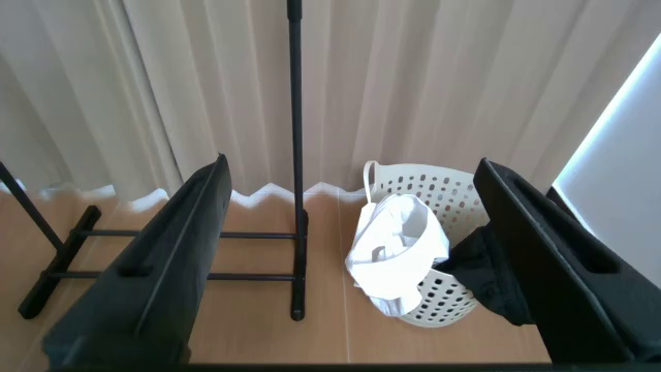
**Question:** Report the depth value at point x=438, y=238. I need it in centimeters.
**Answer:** Roughly 76.4 centimeters from the viewpoint.

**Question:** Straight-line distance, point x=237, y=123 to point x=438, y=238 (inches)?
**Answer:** Somewhere around 28.3 inches.

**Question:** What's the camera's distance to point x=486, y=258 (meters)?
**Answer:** Its depth is about 0.744 meters.

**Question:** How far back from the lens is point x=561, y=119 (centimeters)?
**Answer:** Approximately 117.1 centimeters.

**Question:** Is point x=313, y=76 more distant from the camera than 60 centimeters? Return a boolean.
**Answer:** true

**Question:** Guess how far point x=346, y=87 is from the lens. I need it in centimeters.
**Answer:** That's 106.1 centimeters.

